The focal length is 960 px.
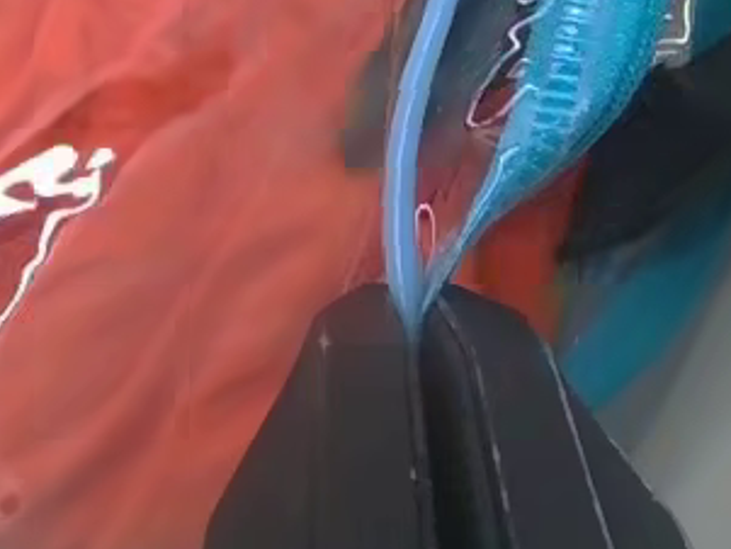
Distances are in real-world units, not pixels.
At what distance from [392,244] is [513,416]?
29 mm

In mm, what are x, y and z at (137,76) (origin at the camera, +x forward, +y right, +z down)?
(156, -38, -33)

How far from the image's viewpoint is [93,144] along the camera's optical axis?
152 millimetres

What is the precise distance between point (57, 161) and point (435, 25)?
3.00 inches

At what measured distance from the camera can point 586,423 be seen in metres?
0.070

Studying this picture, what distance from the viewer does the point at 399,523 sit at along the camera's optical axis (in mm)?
63

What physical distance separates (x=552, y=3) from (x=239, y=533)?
0.063m

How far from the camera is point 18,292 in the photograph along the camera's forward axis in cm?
14.4

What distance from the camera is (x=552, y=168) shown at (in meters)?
0.097

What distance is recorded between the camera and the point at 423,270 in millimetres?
91

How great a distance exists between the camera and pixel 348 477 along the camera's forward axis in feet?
0.211

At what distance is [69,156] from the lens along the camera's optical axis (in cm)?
15.2

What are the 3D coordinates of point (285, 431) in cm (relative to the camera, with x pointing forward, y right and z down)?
(6.7, -0.6, 1.1)

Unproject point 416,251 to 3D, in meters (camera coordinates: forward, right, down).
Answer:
(0.093, 0.005, -0.002)

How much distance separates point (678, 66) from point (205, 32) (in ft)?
0.258

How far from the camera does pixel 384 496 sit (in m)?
0.064
